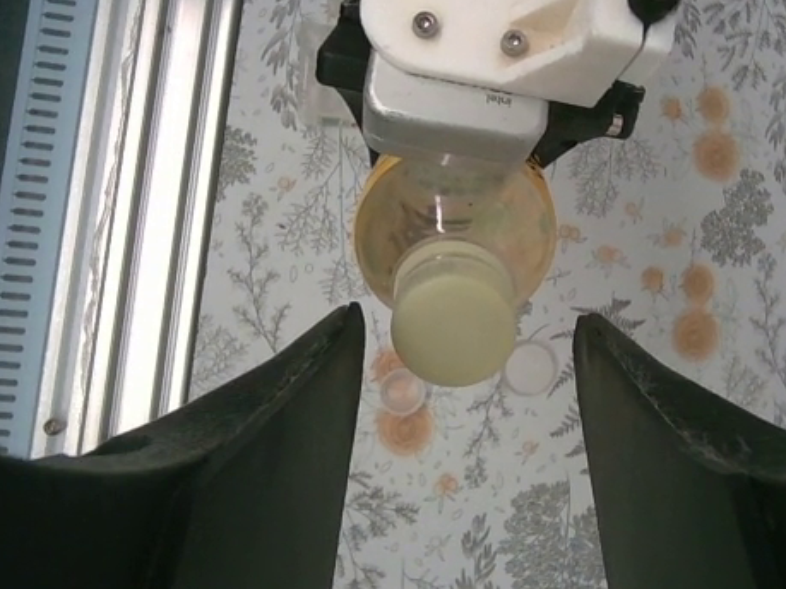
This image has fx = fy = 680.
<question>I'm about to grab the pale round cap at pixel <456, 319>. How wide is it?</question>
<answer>1.1 inches</answer>
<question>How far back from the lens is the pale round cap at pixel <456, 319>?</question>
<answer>6.0 inches</answer>
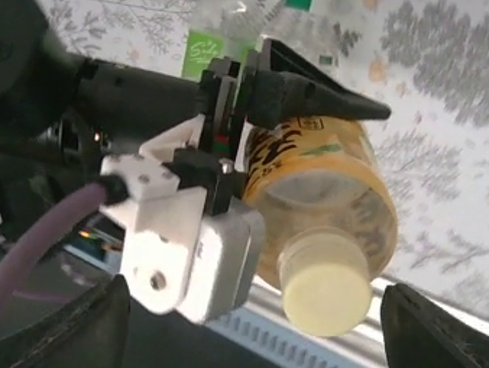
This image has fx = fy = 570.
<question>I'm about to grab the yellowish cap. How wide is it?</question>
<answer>1.1 inches</answer>
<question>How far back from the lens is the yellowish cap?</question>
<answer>7.1 inches</answer>
